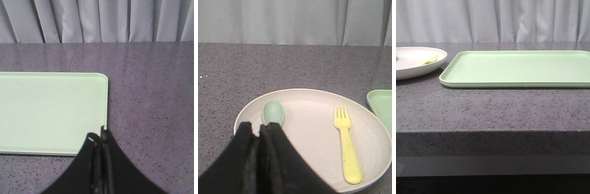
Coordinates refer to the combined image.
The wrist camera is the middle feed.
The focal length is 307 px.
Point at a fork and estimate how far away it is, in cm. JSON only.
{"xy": [346, 147], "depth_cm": 44.1}
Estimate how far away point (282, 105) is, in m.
0.531
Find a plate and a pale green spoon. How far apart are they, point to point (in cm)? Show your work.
Plate: at (313, 145), depth ~ 46.2 cm
Pale green spoon: at (274, 112), depth ~ 49.8 cm
Offset across the image ~ 7.3 cm
Depth offset = 49.8 - 46.2 = 3.6 cm
Straight-line distance = sqrt(offset across the image**2 + depth offset**2) = sqrt(7.3**2 + 3.6**2) = 8.1 cm
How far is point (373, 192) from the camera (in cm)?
39.3
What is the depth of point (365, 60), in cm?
72.7
